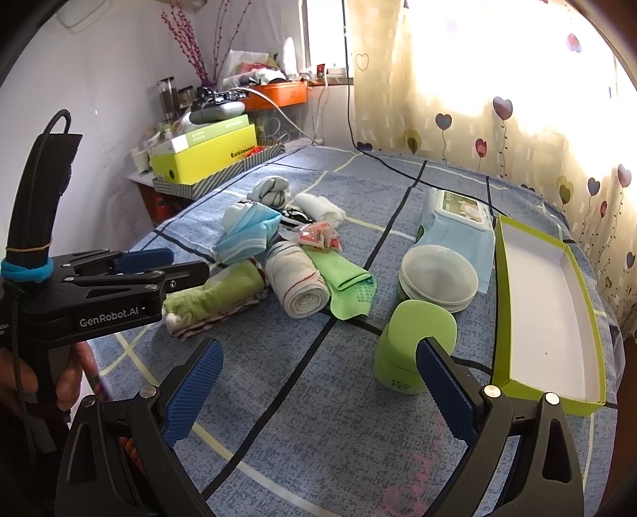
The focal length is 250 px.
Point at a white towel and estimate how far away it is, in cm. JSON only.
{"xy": [297, 282], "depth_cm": 20.6}
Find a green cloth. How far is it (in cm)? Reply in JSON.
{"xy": [350, 284], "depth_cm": 24.2}
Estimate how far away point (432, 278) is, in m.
0.180
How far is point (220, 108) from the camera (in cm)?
47.6
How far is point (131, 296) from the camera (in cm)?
9.3
